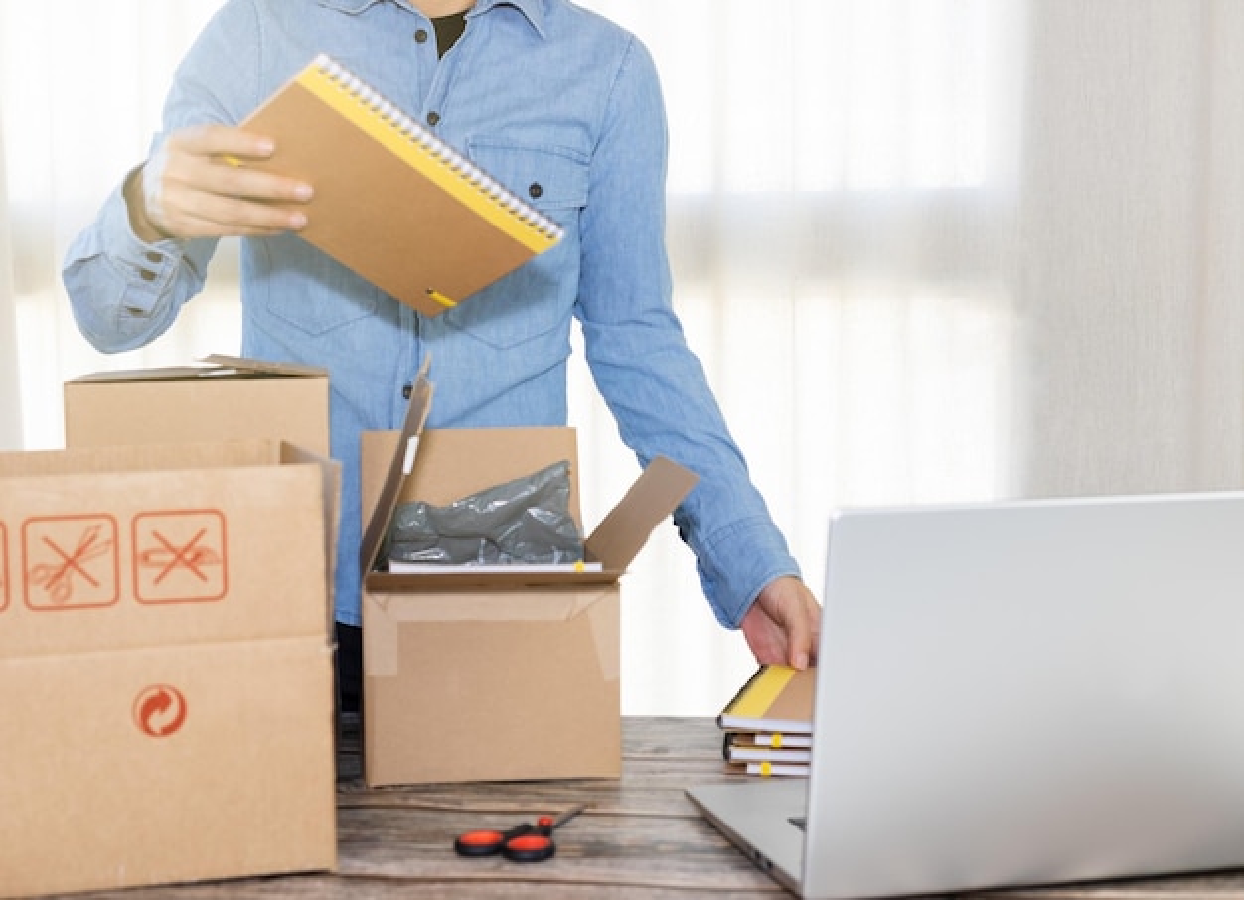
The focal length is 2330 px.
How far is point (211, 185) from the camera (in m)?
1.79
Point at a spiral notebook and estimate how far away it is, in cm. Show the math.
Position in the image: (394, 193)
Endpoints: (271, 98), (505, 273)
Size in the image = sqrt((505 - 271)^2 + (273 - 98)^2) = 292 px
Real size: about 22.1 cm
Distance from the camera = focal length * real size / size in the image = 2330 * 22.1 / 292 = 176.3 cm
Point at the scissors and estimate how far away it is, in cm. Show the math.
Position in the image: (515, 839)
Endpoints: (454, 849), (585, 807)
Size in the image = sqrt((585 - 454)^2 + (849 - 807)^2) = 138 px
Real size: about 9.7 cm
Distance from the camera = focal length * real size / size in the image = 2330 * 9.7 / 138 = 163.8 cm
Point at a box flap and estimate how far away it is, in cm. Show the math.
Position in the image: (207, 370)
Endpoints: (70, 382), (326, 370)
Size in the image = sqrt((326 - 70)^2 + (382 - 370)^2) = 256 px
Real size: about 20.9 cm
Distance from the camera = focal length * real size / size in the image = 2330 * 20.9 / 256 = 190.2 cm
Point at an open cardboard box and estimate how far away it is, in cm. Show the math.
Position in the image: (493, 624)
Endpoints: (493, 779), (497, 430)
Size in the image = sqrt((497 - 493)^2 + (779 - 430)^2) = 349 px
Real size: about 26.8 cm
Distance from the camera = focal length * real size / size in the image = 2330 * 26.8 / 349 = 178.9 cm
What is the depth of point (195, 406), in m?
1.83
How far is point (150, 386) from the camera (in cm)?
183.2
